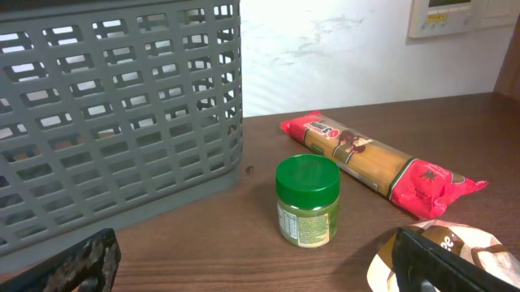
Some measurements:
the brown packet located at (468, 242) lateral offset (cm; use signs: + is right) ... 19.0
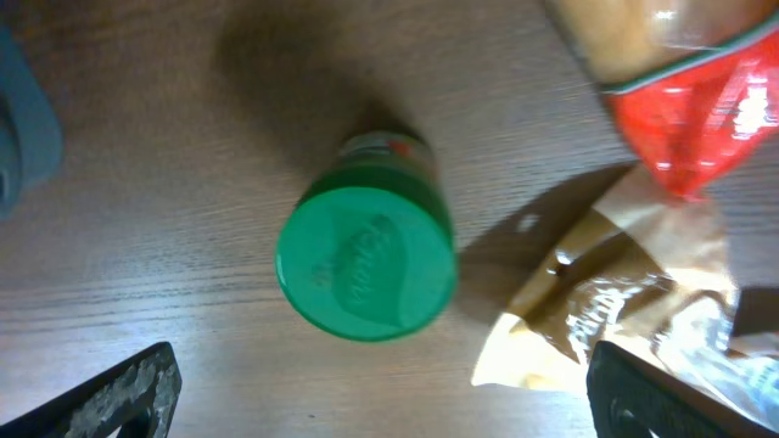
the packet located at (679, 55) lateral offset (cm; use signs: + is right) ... 10.8
